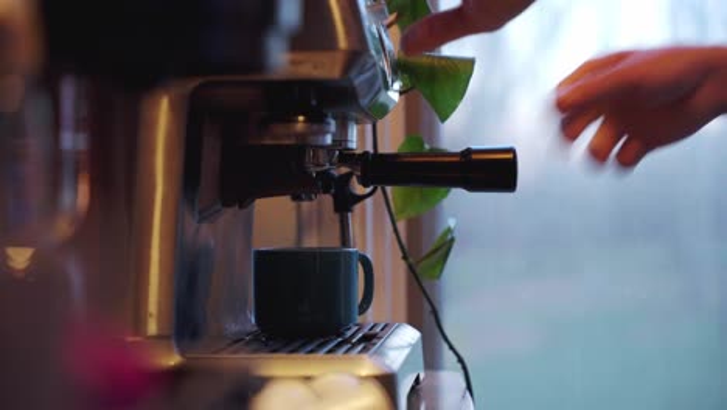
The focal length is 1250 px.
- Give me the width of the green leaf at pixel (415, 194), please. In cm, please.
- 6.2cm
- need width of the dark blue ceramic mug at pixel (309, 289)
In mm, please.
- 95mm
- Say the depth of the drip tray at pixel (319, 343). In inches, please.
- 38.1in
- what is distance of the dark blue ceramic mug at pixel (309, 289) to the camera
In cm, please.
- 100.0cm
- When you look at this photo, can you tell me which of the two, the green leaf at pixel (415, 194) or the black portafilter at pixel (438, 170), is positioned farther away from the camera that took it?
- The green leaf
